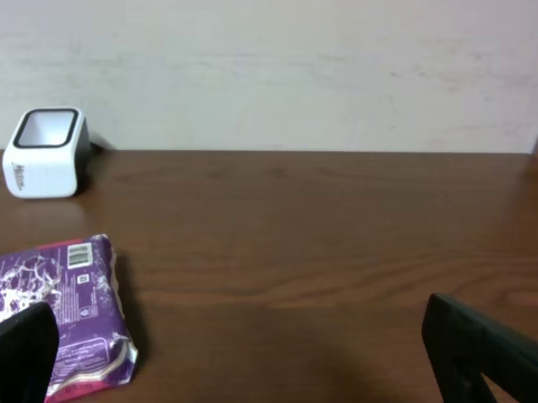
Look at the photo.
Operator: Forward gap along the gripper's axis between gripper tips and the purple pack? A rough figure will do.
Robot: 15 cm
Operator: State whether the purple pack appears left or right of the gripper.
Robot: left
